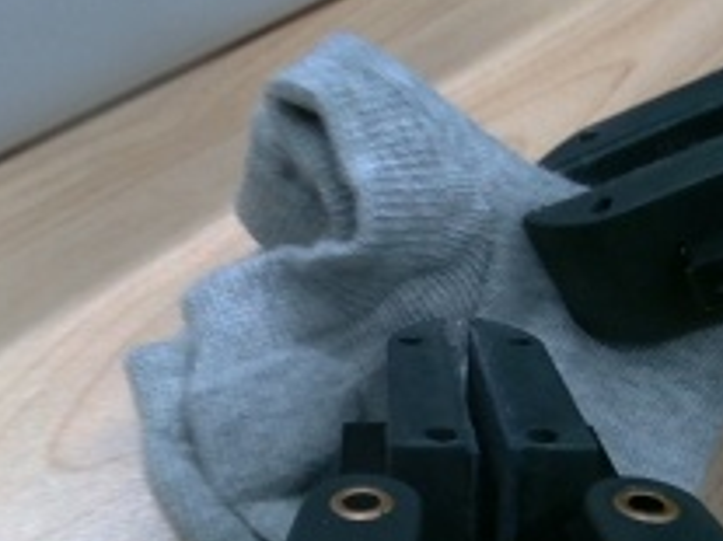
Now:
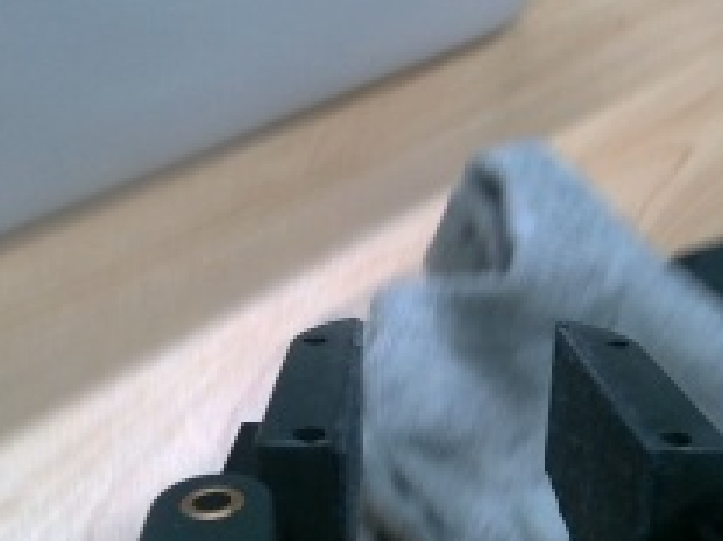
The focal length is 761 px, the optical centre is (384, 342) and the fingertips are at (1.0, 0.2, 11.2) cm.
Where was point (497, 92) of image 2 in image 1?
[410, 21]
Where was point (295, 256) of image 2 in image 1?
[157, 231]
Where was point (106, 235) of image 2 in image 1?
out of view
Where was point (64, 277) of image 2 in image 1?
out of view
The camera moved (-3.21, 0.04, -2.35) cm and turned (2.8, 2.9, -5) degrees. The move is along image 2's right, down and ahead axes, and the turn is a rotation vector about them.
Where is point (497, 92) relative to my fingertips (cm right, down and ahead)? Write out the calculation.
Same point in image 1: (410, 21)
Lens distortion: small
Without the rotation = (410, 21) rotated by (-2.8, -2.9, 5) degrees = (397, 66)
Parallax in x = 397 - 497 = -100 px
Pixels from centre = 397 - 384 = 13 px
Depth = (focal length * move right - pixels from centre * move ahead) / parallax = (761 * (-3.21) - 13 * (-2.35)) / (-100) = (-2442.81 - (-30.55)) / (-100) = -2412.26 / (-100) = 24.1 cm
Right of the camera = (x - centre x) * depth / focal length = (497 - 384) * 24.1 / 761 = 3.6 cm
Down from the camera = (y - centre y) * depth / focal length = (92 - 342) * 24.1 / 761 = -7.9 cm
From the fingertips = (right, down, depth) - fingertips = (3.6, -7.9, 24.1) - (1.0, 0.2, 11.2) = (2.6, -8.1, 12.9) cm
Between the fingers? no
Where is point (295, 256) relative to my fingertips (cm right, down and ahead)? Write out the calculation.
Same point in image 1: (157, 231)
Lens distortion: small
Without the rotation = (157, 231) rotated by (-2.8, -2.9, 5) degrees = (125, 246)
Parallax in x = 125 - 295 = -170 px
Pixels from centre = 125 - 384 = -259 px
Depth = (focal length * move right - pixels from centre * move ahead) / parallax = (761 * (-3.21) - (-259) * (-2.35)) / (-170) = (-2442.81 - 608.65) / (-170) = -3051.46 / (-170) = 17.9 cm
Right of the camera = (x - centre x) * depth / focal length = (295 - 384) * 17.9 / 761 = -2.1 cm
Down from the camera = (y - centre y) * depth / focal length = (256 - 342) * 17.9 / 761 = -2.0 cm
From the fingertips = (right, down, depth) - fingertips = (-2.1, -2.0, 17.9) - (1.0, 0.2, 11.2) = (-3.1, -2.2, 6.7) cm
Between the fingers? no
